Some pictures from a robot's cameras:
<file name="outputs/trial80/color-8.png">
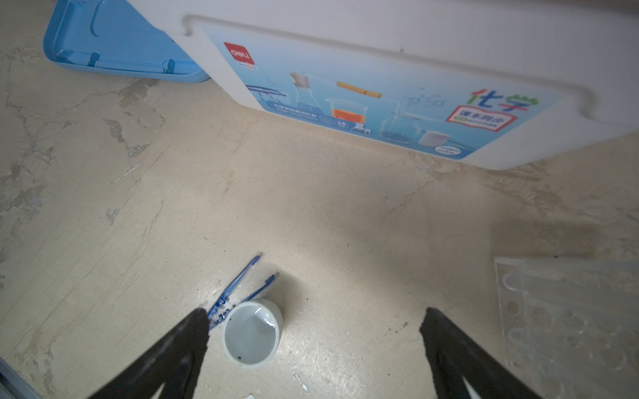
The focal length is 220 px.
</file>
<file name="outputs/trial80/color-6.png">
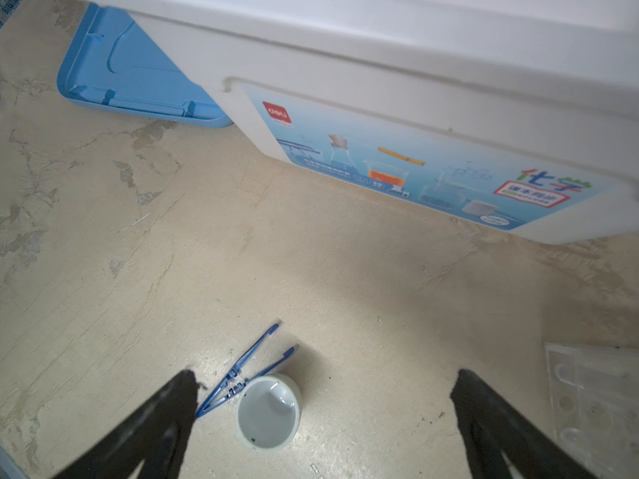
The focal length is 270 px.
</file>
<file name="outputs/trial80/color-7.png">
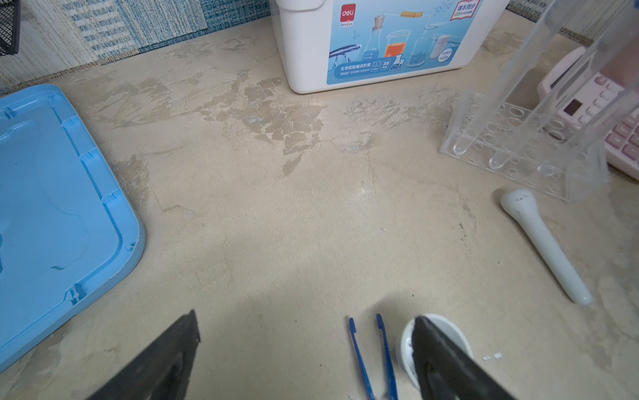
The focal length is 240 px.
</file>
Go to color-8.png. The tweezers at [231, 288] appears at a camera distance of 0.210 m.
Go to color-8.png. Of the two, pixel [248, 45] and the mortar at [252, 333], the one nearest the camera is pixel [248, 45].
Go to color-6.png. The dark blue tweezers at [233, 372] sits 0.227 m from the camera.
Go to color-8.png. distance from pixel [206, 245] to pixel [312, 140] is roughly 0.144 m
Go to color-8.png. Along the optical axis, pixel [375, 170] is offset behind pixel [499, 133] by 0.081 m.
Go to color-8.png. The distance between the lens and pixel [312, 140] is 0.228 m.
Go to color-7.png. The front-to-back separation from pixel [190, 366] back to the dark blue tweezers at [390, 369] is 0.087 m.
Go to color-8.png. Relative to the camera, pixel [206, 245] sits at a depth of 0.225 m.
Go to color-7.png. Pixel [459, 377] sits 0.070 m from the camera.
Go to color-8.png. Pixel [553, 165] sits 0.194 m from the camera.
